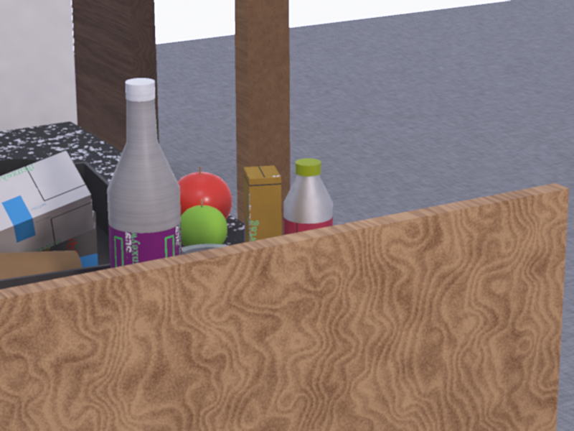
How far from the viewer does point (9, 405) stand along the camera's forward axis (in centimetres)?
133.1

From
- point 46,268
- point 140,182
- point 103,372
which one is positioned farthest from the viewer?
point 46,268

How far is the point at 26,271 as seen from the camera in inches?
71.42

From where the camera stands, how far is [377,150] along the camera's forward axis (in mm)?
5378

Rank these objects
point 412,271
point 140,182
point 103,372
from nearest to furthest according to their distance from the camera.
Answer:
point 103,372
point 412,271
point 140,182

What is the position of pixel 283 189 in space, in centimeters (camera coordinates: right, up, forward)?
(-0.9, 5.8, 371.3)

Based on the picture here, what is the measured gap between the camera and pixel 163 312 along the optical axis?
1.380 m

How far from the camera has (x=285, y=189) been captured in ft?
12.190

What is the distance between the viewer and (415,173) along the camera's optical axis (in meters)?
5.130

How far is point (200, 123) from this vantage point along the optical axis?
5704 millimetres

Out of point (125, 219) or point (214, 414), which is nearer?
point (214, 414)

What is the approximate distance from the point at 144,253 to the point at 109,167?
75.1 centimetres

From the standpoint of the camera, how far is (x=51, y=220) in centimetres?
186.9

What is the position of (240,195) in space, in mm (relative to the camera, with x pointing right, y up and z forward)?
(-106, 45, 3711)

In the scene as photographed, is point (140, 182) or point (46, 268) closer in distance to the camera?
point (140, 182)

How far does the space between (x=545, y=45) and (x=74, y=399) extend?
5.722m

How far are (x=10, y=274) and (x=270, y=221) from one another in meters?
0.296

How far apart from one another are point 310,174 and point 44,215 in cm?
30.7

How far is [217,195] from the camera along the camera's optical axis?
6.911ft

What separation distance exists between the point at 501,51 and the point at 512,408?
5272 mm

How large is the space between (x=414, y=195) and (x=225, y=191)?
2.831m

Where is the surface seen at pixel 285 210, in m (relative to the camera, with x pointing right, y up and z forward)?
(-0.001, 0.006, 1.883)

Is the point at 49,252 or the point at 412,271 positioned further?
the point at 49,252
